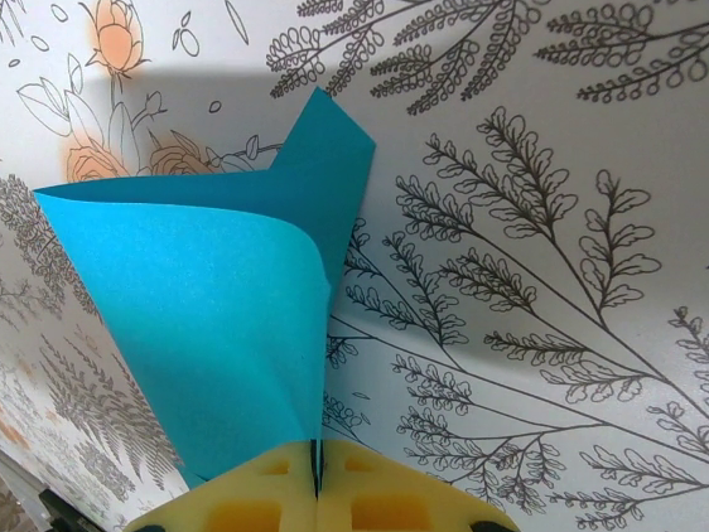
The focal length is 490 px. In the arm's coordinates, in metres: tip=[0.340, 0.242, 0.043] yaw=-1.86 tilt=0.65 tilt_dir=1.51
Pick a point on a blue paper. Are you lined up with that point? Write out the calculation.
Blue paper: pixel (212, 272)
Going straight down, the gripper lands at: (395, 369)
Error right in the picture ≈ -0.035 m
Error up in the picture ≈ 0.025 m
Picture right, in the arm's axes = (cos(yaw), sin(yaw)) = (cos(-1.86), sin(-1.86)) = (-0.285, -0.958)
Picture up, in the arm's axes = (-sin(yaw), cos(yaw)) = (0.958, -0.285)
Move = error right · picture right + error up · picture up = -0.035 · (-0.285, -0.958) + 0.025 · (0.958, -0.285) = (0.034, 0.026) m
Goal = tip + move = (0.340, 0.242) + (0.034, 0.026) = (0.374, 0.268) m
Distance to move = √(0.034² + 0.026²) = 0.043 m
Lined up (within 0.02 m)? 0.043 ≥ 0.02, so no
